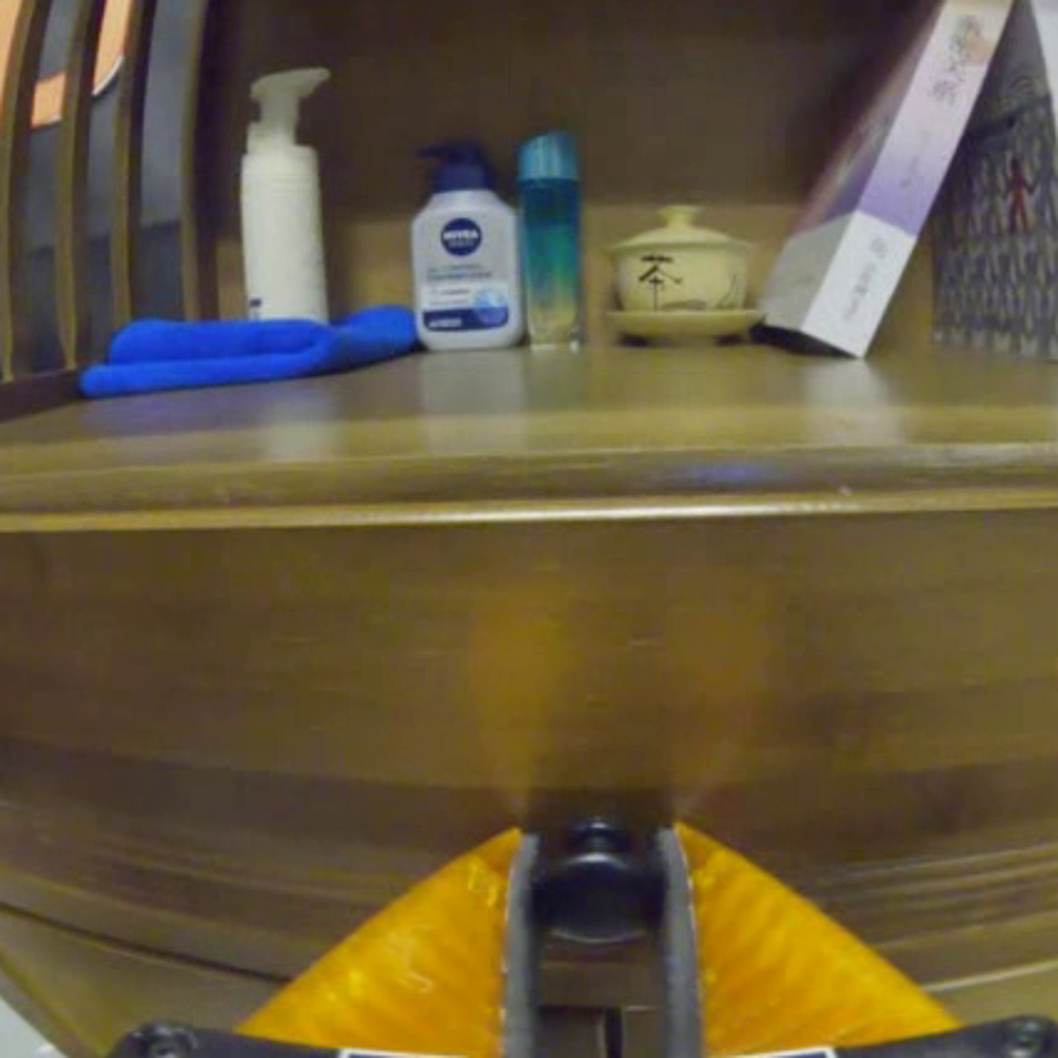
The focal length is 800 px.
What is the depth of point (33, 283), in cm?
28.7
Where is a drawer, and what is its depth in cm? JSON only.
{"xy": [588, 687], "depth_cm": 12.4}
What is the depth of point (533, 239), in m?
0.42
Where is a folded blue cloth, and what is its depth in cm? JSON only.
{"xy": [241, 350], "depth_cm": 32.5}
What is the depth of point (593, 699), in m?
0.12
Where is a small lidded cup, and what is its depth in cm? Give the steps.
Pixel: (685, 271)
Edge pixels: (613, 276), (750, 272)
Apparent size = sqrt((750 - 613)^2 + (276 - 272)^2) = 137 px
Physical size: about 6.9 cm
Distance = focal length * physical size / apparent size = 800 * 6.9 / 137 = 40.3 cm
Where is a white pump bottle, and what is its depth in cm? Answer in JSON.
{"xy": [283, 204], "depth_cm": 36.6}
